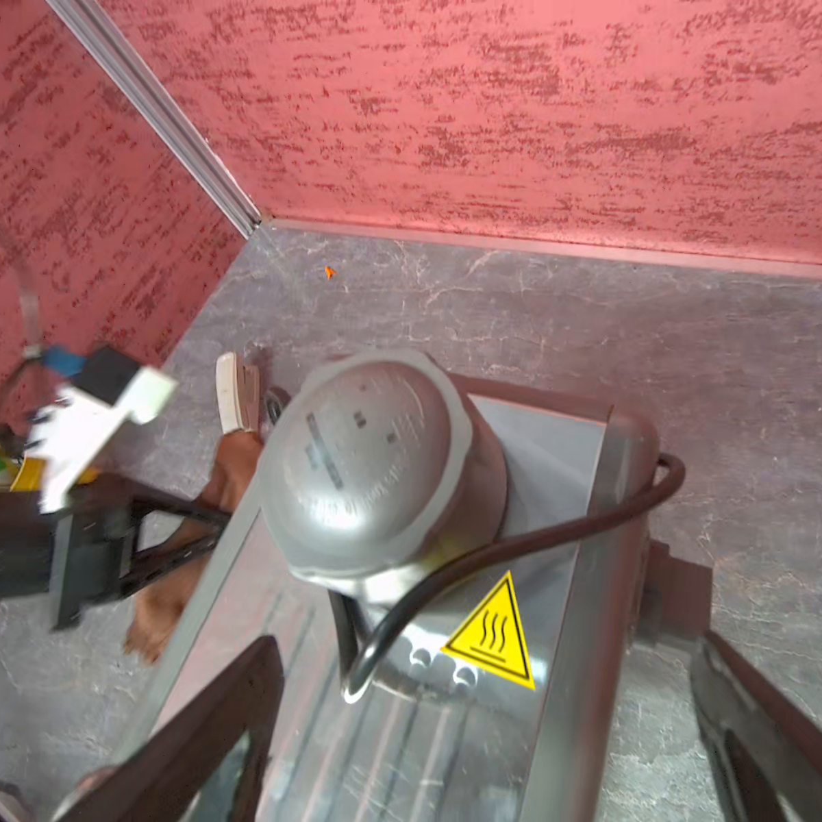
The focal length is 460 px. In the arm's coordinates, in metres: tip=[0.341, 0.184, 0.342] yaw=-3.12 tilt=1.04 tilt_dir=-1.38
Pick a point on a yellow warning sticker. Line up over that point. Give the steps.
Yellow warning sticker: at (489, 643)
Spot straight below the gripper: (531, 680)
Gap right in the image ≈ -0.013 m
Gap up in the image ≈ 0.009 m
Image right, in the arm's axes = (cos(yaw), sin(yaw)) = (cos(-3.12), sin(-3.12)) = (-1.000, -0.022)
Image up, in the arm's axes = (-sin(yaw), cos(yaw)) = (0.022, -1.000)
Move = gap right × image right + gap up × image up = -0.013 × (-1.000, -0.022) + 0.009 × (0.022, -1.000) = (0.013, -0.009) m
Target = tip + move = (0.341, 0.184) + (0.013, -0.009) = (0.354, 0.175) m
Length of the move = √(0.013² + (-0.009)²) = 0.016 m
Lined up before moving (within 0.02 m)? 0.016 < 0.02, so yes
